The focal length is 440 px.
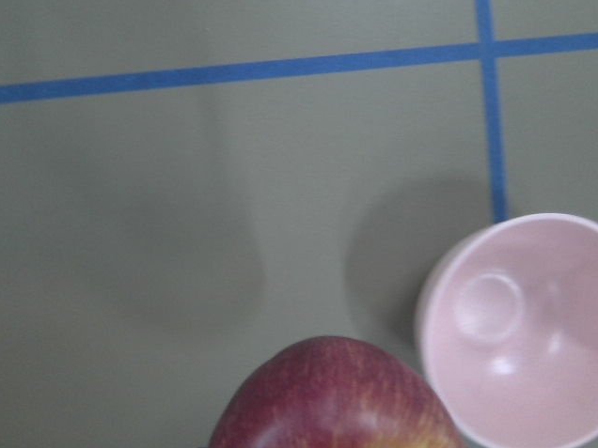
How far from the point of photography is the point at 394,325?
26.6 cm

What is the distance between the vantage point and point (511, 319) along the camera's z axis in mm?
265

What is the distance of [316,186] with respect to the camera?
0.257 m

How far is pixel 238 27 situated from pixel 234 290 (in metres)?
0.152

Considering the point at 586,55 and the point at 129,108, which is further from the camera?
the point at 586,55

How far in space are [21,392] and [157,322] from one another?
0.085m

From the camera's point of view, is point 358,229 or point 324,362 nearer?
point 324,362

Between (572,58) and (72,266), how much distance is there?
0.322 meters

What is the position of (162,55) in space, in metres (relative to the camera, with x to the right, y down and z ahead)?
(-0.077, -0.095, 0.246)

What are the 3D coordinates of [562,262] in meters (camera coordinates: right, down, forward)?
(0.148, 0.022, 0.244)

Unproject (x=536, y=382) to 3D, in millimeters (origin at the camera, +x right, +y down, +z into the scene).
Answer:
(137, 92, 251)

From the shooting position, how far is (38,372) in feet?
0.807

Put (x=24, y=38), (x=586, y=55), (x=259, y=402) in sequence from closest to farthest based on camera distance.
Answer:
(x=259, y=402)
(x=24, y=38)
(x=586, y=55)

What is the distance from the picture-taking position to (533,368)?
10.06 inches

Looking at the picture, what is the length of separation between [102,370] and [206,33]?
20.3cm

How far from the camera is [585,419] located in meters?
0.231

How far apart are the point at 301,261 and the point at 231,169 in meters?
0.068

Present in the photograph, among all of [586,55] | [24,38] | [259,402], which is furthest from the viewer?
[586,55]

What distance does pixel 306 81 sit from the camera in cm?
25.4

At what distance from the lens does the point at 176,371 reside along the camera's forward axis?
0.838 feet

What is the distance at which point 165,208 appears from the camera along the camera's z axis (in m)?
0.250

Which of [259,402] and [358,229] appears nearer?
[259,402]

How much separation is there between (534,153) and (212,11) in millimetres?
210
